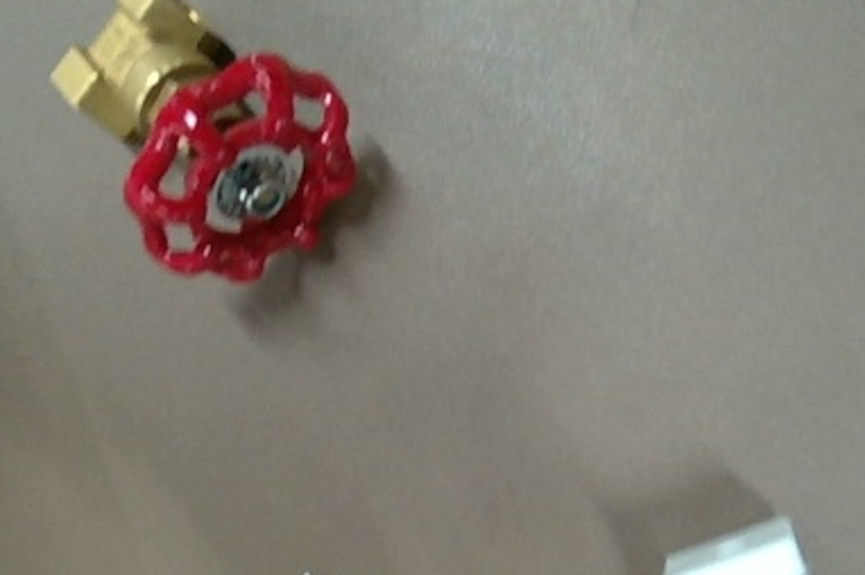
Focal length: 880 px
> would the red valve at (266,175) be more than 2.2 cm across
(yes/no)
Yes.
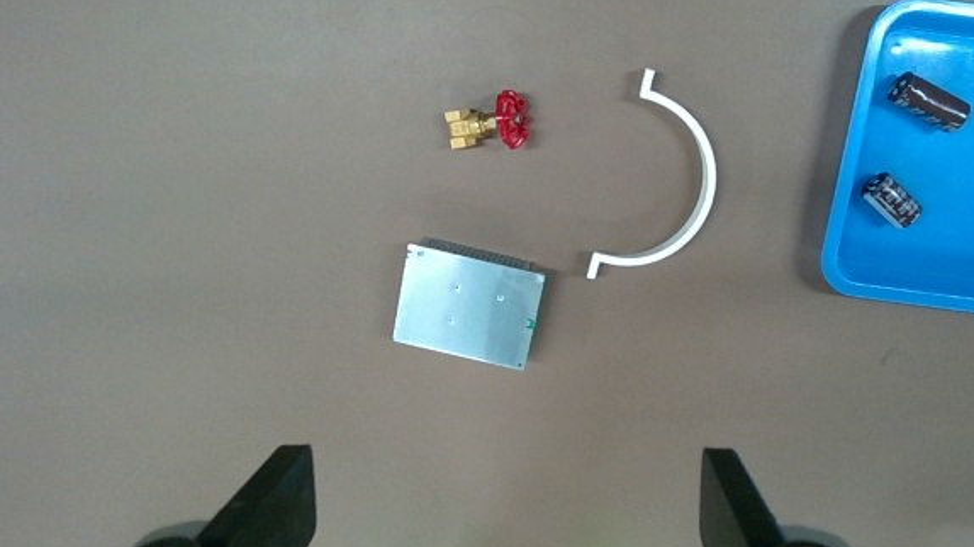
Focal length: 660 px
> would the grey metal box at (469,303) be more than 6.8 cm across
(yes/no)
Yes.
